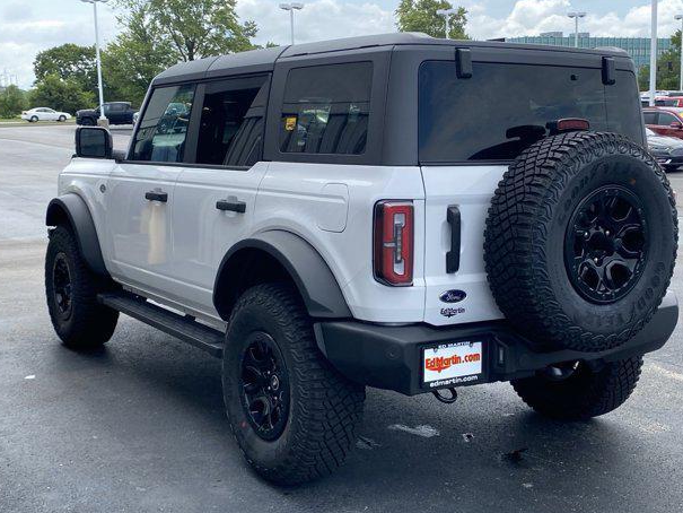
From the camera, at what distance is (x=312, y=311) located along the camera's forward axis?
3.70 m

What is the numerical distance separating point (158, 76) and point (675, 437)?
3.64m

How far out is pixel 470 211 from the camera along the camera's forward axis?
3.63 metres

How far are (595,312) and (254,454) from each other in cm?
163

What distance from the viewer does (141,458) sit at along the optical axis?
4.38 meters

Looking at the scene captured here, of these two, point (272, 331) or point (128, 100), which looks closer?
point (272, 331)

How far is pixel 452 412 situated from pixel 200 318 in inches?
59.3

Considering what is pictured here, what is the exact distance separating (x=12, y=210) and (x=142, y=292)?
11262 millimetres

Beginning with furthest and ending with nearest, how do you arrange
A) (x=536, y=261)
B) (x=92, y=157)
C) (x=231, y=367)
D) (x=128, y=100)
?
(x=128, y=100) > (x=92, y=157) > (x=231, y=367) > (x=536, y=261)

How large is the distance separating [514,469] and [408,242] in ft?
4.48

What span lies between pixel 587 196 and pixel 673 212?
0.54m

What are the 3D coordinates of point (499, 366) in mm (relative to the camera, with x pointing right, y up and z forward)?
(647, -450, 3659)

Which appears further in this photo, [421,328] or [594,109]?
[594,109]

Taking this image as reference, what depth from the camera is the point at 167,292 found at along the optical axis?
5203mm

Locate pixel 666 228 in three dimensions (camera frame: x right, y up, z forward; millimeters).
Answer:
(1351, 115, 3709)

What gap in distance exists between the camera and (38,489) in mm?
4003

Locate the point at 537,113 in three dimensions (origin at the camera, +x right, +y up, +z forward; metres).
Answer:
(0.87, 0.63, 3.94)

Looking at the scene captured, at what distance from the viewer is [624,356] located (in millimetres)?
4011

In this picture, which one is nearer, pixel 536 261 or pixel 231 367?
pixel 536 261

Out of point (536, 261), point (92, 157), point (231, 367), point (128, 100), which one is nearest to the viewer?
point (536, 261)

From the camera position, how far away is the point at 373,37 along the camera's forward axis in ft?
12.5

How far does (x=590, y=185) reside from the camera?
11.4 ft

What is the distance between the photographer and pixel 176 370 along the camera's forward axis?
5976mm
